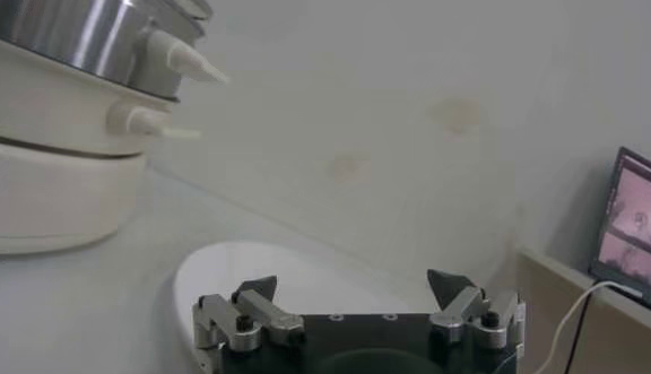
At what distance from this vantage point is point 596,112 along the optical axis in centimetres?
69.9

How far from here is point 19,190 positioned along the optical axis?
262 millimetres

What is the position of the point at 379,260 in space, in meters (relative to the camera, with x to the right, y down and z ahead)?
(0.104, 0.142, 0.715)

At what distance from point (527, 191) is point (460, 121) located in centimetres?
19.8

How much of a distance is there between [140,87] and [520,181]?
0.67 metres

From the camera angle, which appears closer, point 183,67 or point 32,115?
point 32,115

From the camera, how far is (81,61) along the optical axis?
0.821ft

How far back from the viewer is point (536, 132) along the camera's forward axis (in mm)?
697

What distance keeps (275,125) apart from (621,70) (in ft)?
2.17

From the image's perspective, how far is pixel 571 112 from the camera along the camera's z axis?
27.40 inches

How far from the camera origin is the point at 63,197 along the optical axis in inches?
11.31

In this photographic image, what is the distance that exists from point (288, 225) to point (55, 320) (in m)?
0.46

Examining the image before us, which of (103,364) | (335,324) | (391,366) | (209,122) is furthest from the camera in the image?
(209,122)

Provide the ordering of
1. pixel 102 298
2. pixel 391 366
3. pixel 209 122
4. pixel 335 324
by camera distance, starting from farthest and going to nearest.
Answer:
pixel 209 122, pixel 102 298, pixel 335 324, pixel 391 366

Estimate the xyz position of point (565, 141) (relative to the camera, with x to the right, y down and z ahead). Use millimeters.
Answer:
(466, -88, 705)

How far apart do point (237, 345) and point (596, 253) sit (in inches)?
28.49

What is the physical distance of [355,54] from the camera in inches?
25.78

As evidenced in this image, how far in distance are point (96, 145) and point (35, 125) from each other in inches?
1.64

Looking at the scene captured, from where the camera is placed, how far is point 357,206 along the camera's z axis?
0.70 meters

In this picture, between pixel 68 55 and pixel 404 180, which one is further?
pixel 404 180

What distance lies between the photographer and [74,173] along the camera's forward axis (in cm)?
28.4

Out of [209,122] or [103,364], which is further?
[209,122]

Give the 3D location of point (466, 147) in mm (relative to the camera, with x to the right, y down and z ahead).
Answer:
(265, -74, 693)
